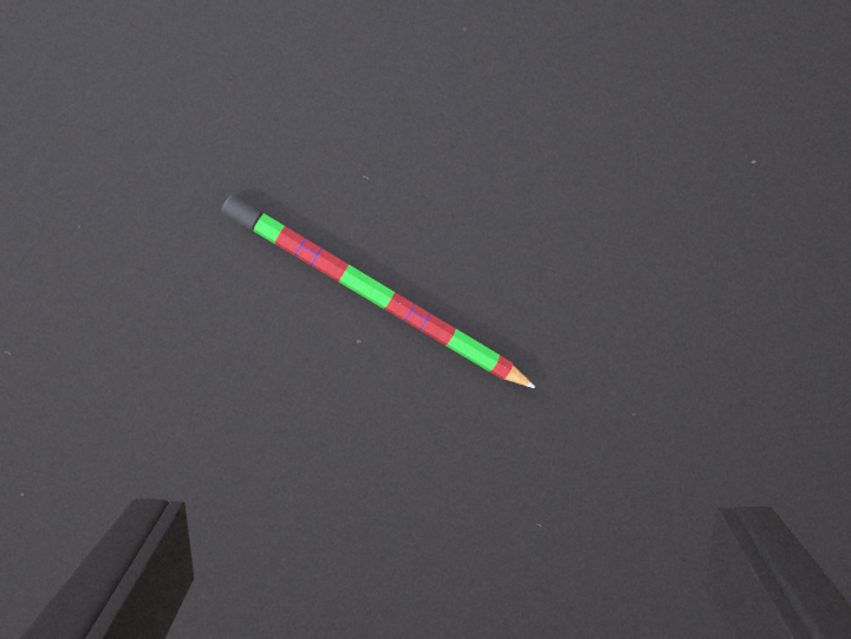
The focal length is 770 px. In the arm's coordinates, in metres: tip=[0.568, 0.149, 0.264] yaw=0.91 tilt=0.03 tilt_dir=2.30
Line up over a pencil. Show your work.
Pencil: at (371, 290)
Where the gripper would land: (445, 233)
Gap right in the picture ≈ -0.030 m
Gap up in the picture ≈ -0.022 m
Picture right, in the arm's axes = (cos(yaw), sin(yaw)) = (cos(0.91), sin(0.91)) = (0.614, 0.790)
Picture up, in the arm's axes = (-sin(yaw), cos(yaw)) = (-0.790, 0.614)
Move = gap right × picture right + gap up × picture up = -0.030 × (0.614, 0.790) + (-0.022) × (-0.790, 0.614) = (-0.001, -0.037) m
Goal = tip + move = (0.568, 0.149) + (-0.001, -0.037) = (0.567, 0.112) m
Length of the move = √((-0.001)² + (-0.037)²) = 0.037 m
Lined up before moving (within 0.02 m)? 0.037 ≥ 0.02, so no
